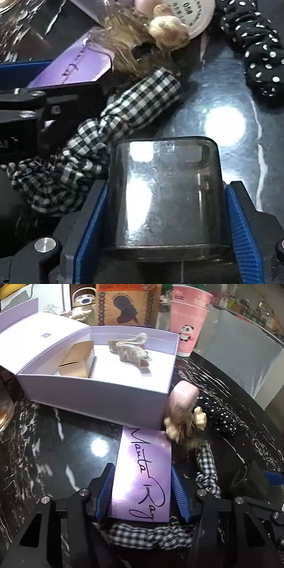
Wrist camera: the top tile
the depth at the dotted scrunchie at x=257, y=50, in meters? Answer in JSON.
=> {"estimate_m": 0.134}
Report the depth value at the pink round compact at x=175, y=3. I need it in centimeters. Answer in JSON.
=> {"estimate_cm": 15.7}
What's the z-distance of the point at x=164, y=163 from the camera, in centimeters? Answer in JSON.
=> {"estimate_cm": 10.6}
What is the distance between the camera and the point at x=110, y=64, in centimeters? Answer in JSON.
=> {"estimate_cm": 17.0}
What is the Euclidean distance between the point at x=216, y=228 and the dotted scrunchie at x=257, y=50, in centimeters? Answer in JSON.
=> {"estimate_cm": 9.0}
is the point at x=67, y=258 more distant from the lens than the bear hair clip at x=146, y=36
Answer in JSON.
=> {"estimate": false}
